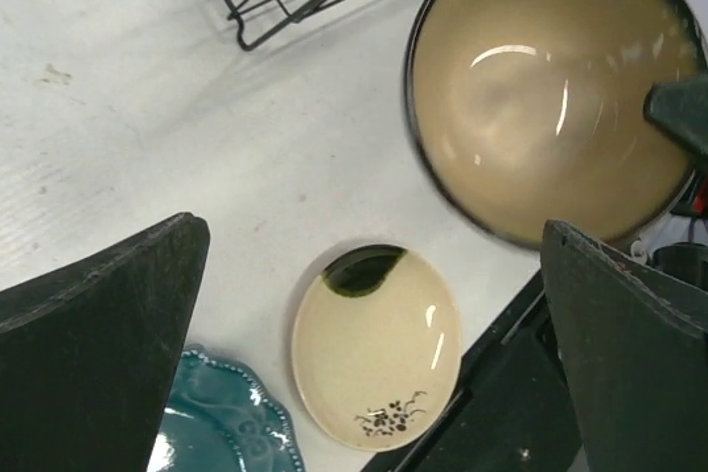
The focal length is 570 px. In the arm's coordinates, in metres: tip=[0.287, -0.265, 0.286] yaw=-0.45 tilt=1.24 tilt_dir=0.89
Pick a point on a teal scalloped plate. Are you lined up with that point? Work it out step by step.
Teal scalloped plate: pixel (223, 435)
Spot straight below the gripper: (147, 287)
Gap right in the image ≈ 0.056 m
Gap up in the image ≈ -0.092 m
Image right, in the arm's axes = (cos(yaw), sin(yaw)) = (cos(-0.45), sin(-0.45)) = (0.900, -0.435)
Image up, in the arm's axes = (-sin(yaw), cos(yaw)) = (0.435, 0.900)
Move = gap right · image right + gap up · image up = 0.056 · (0.900, -0.435) + (-0.092) · (0.435, 0.900) = (0.010, -0.107) m
New position = tip + move = (0.287, -0.265) + (0.010, -0.107) = (0.297, -0.372) m
Length of the move = √(0.010² + (-0.107)²) = 0.107 m
Lined up (within 0.02 m)? 0.107 ≥ 0.02, so no
